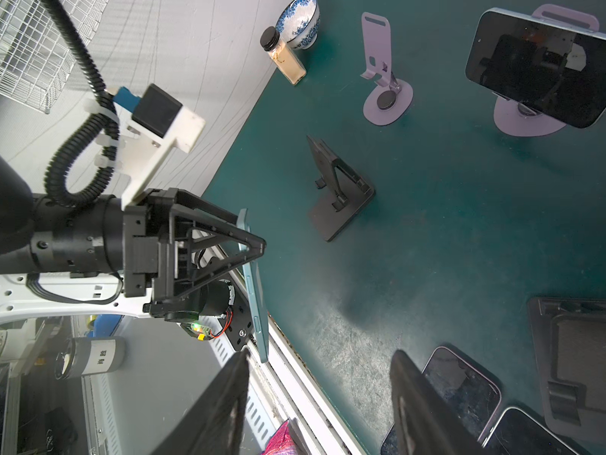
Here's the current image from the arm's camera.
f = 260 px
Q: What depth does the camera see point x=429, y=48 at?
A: 41 centimeters
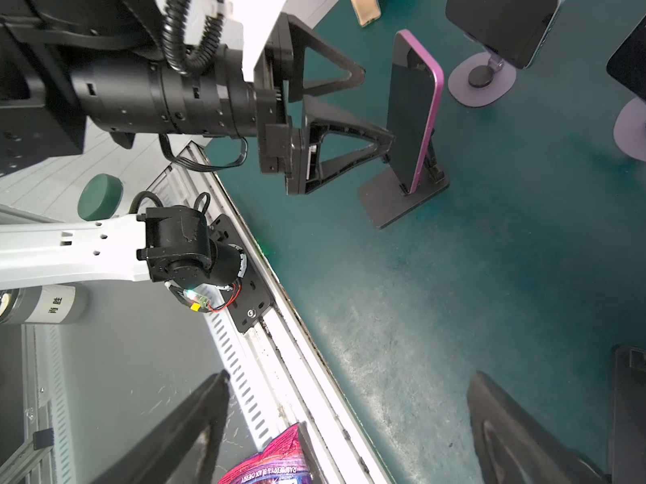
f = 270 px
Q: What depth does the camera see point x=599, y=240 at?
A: 26 centimeters
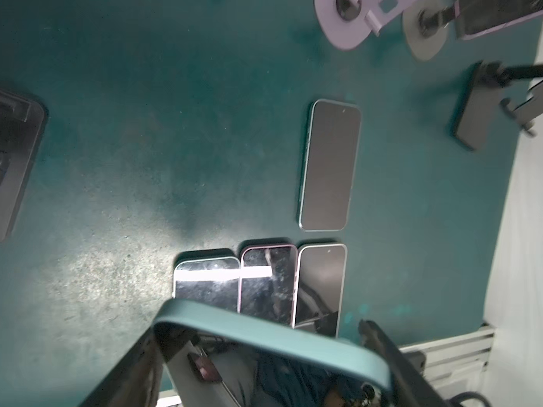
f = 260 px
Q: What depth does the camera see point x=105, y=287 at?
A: 25 centimeters
